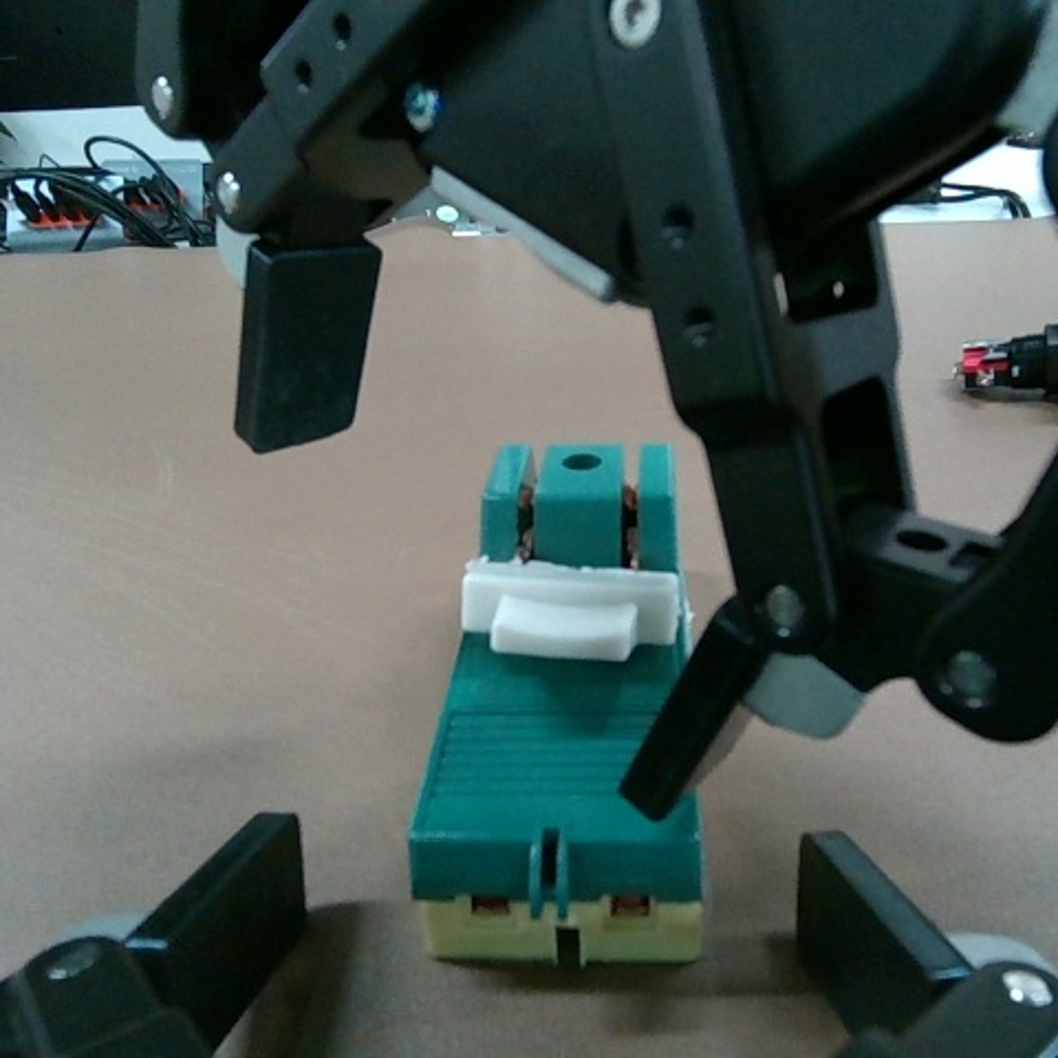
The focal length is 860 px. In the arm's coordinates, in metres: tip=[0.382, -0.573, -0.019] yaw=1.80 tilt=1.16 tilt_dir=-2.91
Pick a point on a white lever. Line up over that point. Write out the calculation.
White lever: at (563, 620)
Going straight down, the gripper lands at: (557, 861)
Error right in the picture ~ 0.004 m
Error up in the picture ~ 0.003 m
Picture right, in the arm's axes = (cos(yaw), sin(yaw)) = (cos(1.80), sin(1.80)) = (-0.227, 0.974)
Picture up, in the arm's axes = (-sin(yaw), cos(yaw)) = (-0.974, -0.227)
Move = error right * picture right + error up * picture up = 0.004 * (-0.227, 0.974) + 0.003 * (-0.974, -0.227) = (-0.004, 0.003) m
Goal = tip + move = (0.382, -0.573) + (-0.004, 0.003) = (0.378, -0.570) m
Distance to move = sqrt((-0.004)**2 + 0.003**2) = 0.005 m
Lined up before the move (within 0.02 m)? 0.005 < 0.02, so yes
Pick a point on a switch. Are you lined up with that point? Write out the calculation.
Switch: at (556, 761)
Going straight down, the gripper lands at: (557, 861)
Error right in the picture ~ 0.003 m
Error up in the picture ~ -0.014 m, after correcting for the viewing angle (in raw pixels, the point is above the landing spot)
Picture right, in the arm's axes = (cos(yaw), sin(yaw)) = (cos(1.80), sin(1.80)) = (-0.227, 0.974)
Picture up, in the arm's axes = (-sin(yaw), cos(yaw)) = (-0.974, -0.227)
Move = error right * picture right + error up * picture up = 0.003 * (-0.227, 0.974) + (-0.014) * (-0.974, -0.227) = (0.013, 0.006) m
Goal = tip + move = (0.382, -0.573) + (0.013, 0.006) = (0.395, -0.567) m
Distance to move = sqrt(0.013**2 + 0.006**2) = 0.014 m
Lined up (within 0.02 m)? 0.014 < 0.02, so yes
